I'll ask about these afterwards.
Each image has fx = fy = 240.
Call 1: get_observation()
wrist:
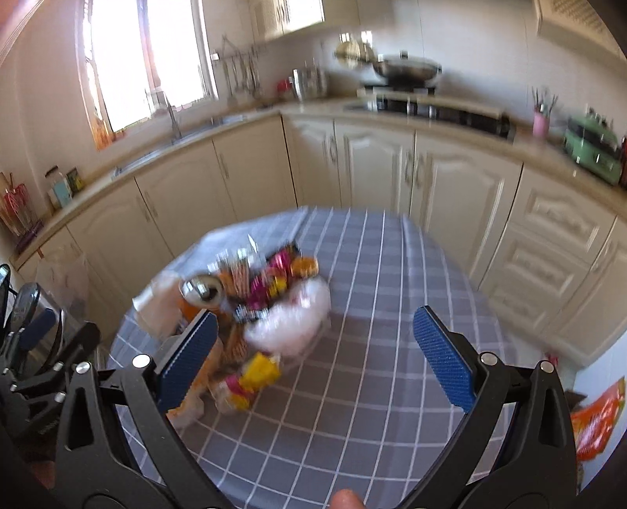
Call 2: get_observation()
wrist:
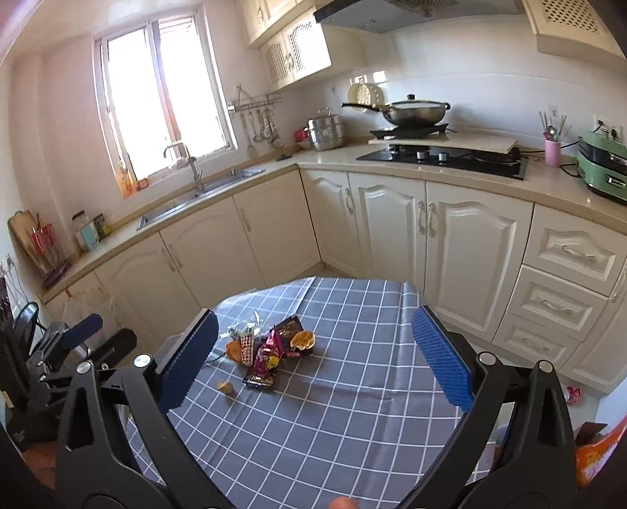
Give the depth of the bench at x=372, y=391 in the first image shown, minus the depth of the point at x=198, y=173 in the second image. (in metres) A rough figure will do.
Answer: -1.26 meters
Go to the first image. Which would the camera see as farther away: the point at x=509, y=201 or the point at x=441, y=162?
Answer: The point at x=441, y=162
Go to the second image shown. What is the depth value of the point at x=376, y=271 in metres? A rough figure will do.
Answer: 1.27 meters
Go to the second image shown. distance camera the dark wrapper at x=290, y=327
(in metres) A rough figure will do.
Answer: 0.39 meters
